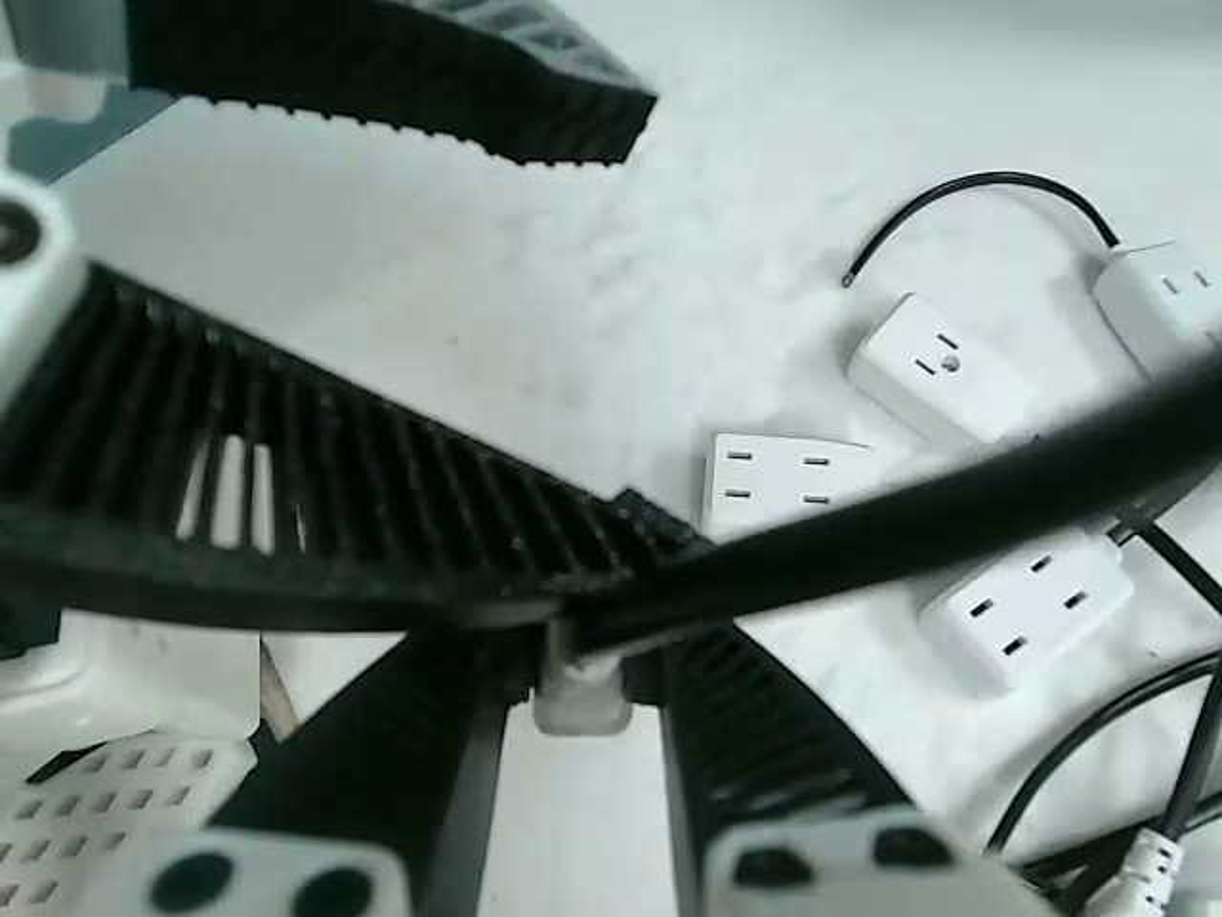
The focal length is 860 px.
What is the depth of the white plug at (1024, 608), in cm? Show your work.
Physical span ≈ 5.6 cm
Edges: (948, 660), (1116, 548)
Span in the image = √((1116 - 948)² + (660 - 548)²) = 202 px
Depth = focal length · physical span / span in the image = 860 · 5.6 / 202 = 23.8 cm
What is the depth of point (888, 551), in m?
0.07
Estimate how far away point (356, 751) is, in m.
0.09
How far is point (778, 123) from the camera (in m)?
0.34
